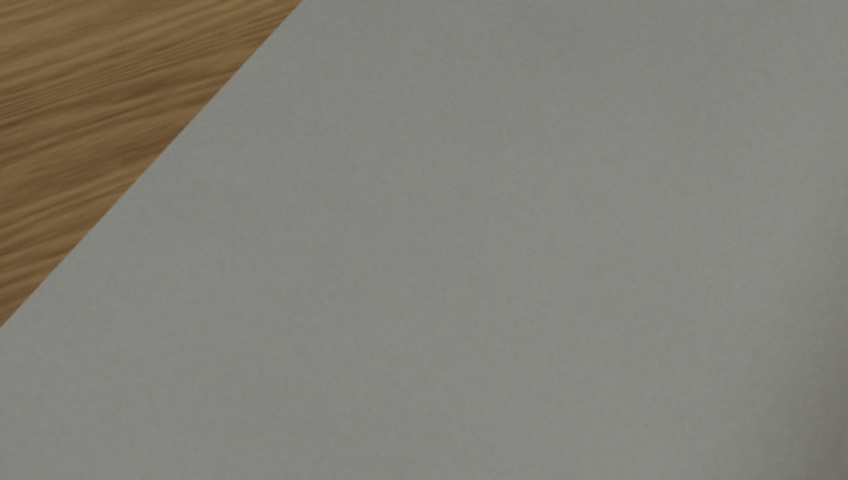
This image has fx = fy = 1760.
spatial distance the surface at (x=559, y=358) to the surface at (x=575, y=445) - 0.9 cm
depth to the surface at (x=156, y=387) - 15.7 cm
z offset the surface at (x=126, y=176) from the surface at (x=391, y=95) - 62.2 cm
